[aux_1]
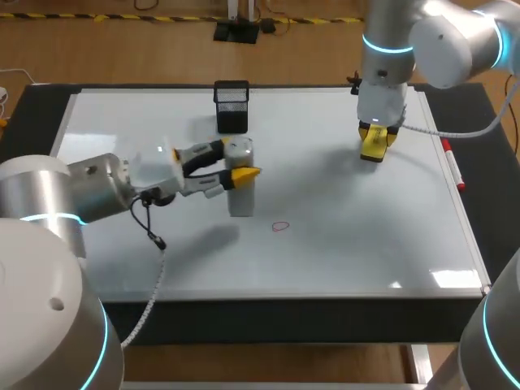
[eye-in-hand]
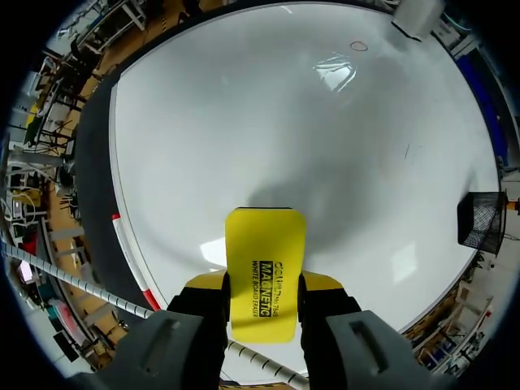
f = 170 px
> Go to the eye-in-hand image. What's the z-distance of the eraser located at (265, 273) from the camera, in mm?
approximately 93 mm
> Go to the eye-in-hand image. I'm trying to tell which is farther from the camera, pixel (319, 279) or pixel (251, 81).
pixel (251, 81)
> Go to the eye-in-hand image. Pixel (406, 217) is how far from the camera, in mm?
approximately 140 mm
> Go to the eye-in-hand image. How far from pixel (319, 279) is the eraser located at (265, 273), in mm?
approximately 31 mm
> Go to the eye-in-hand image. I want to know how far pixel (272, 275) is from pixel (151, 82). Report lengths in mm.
approximately 271 mm
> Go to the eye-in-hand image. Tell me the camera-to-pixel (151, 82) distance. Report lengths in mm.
approximately 157 mm
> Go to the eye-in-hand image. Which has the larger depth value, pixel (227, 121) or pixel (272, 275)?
pixel (227, 121)
